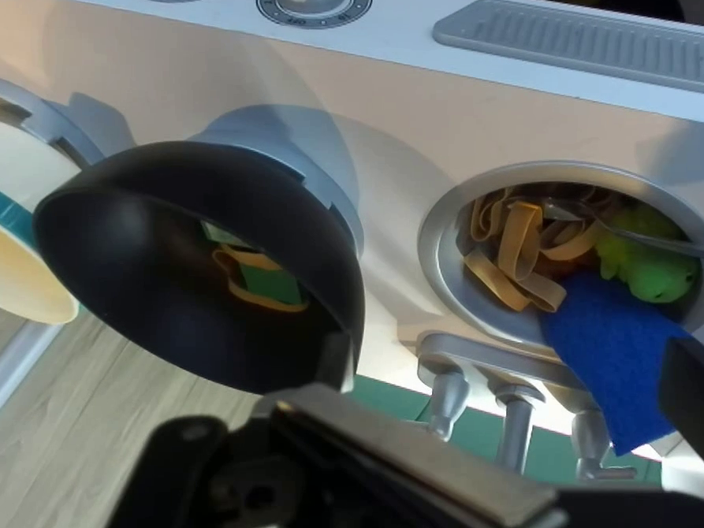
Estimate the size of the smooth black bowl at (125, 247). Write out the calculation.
True size: about 14.2 cm
Edge pixels: (58, 188), (363, 324)
Size in the image = sqrt((363 - 58)^2 + (324 - 188)^2) = 334 px
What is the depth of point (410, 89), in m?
0.261
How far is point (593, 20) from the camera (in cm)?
28.1
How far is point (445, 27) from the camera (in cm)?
27.4
